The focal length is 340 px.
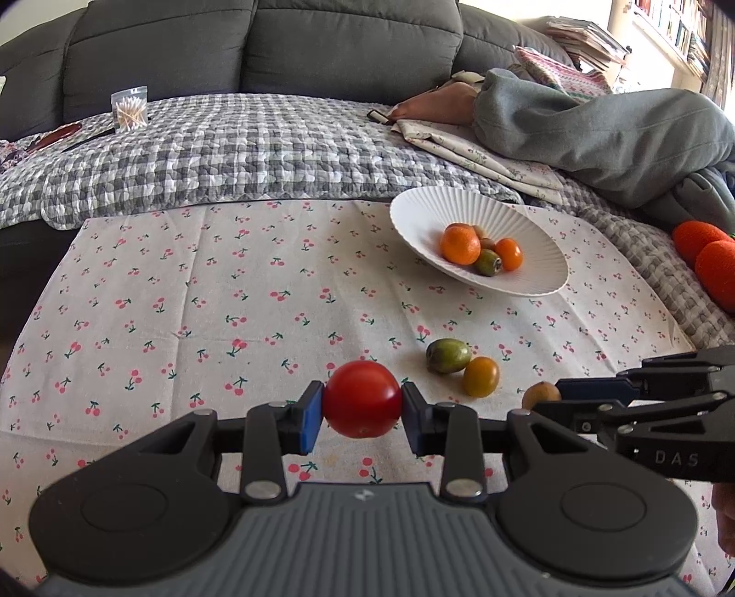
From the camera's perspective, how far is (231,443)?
8.7cm

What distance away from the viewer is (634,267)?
432 millimetres

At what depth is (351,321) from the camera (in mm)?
292

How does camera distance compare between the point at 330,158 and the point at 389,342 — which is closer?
the point at 389,342

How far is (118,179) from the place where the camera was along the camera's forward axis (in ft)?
1.15

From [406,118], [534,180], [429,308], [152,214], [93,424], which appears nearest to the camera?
[93,424]

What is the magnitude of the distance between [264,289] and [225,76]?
30.32 inches

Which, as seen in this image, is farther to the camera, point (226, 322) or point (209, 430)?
point (226, 322)

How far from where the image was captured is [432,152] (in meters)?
0.50

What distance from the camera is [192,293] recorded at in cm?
29.0

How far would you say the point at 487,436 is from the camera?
0.310ft

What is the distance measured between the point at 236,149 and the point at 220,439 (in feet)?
1.42

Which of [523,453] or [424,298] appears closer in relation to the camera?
[523,453]

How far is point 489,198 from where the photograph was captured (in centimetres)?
44.0

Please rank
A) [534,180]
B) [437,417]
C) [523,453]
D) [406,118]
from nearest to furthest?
1. [523,453]
2. [437,417]
3. [534,180]
4. [406,118]

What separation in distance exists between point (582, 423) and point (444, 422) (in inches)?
3.77

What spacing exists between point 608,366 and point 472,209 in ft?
0.87

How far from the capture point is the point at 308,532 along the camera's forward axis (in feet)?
0.16

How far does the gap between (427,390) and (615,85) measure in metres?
1.75

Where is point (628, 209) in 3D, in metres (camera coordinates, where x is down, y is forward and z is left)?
(-0.233, 0.597, -0.622)

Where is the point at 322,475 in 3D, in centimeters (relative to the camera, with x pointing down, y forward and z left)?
(10.5, 19.7, 2.6)

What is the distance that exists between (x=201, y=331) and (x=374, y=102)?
2.652 feet

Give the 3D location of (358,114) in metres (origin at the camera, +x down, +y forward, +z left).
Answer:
(-0.436, 0.680, 0.010)
